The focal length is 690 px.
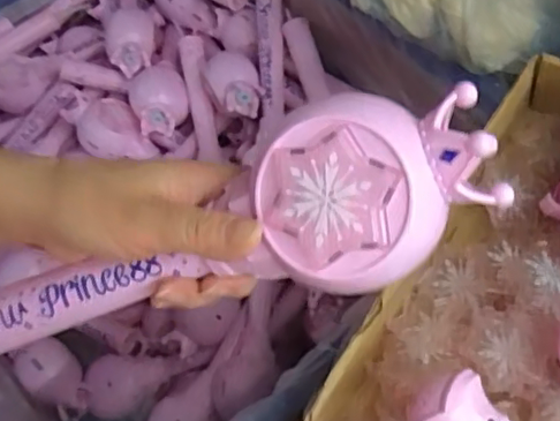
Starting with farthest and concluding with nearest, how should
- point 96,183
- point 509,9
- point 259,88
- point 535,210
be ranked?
point 259,88 > point 509,9 > point 535,210 > point 96,183

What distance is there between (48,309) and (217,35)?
0.733 m

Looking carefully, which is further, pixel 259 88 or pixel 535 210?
pixel 259 88

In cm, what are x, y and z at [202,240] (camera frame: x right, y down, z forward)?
(-3.4, 1.3, 30.1)

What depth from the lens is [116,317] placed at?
0.999 metres

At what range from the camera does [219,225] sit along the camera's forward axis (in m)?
0.301

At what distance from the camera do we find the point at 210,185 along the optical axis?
0.336 meters

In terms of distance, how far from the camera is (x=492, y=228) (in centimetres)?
49.1

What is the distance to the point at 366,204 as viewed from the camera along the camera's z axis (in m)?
0.280

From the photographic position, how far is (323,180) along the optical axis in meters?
0.284

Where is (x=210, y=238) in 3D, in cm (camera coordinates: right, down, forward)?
(-3.0, 1.2, 30.0)

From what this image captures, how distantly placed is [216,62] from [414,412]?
2.161 ft

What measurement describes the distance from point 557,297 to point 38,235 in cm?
30.2

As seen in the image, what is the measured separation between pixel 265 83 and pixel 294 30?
0.080 meters

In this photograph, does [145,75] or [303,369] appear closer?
[303,369]

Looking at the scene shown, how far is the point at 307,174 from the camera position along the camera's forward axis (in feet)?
0.940

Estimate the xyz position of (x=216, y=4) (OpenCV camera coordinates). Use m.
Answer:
(-0.093, -0.300, 1.006)

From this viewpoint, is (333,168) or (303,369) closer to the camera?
(333,168)

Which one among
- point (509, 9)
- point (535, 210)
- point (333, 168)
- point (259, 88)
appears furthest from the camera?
point (259, 88)

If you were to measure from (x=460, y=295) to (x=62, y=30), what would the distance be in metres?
0.872

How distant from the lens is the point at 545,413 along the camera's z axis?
16.25 inches

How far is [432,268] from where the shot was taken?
484mm

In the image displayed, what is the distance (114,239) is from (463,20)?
0.431 m
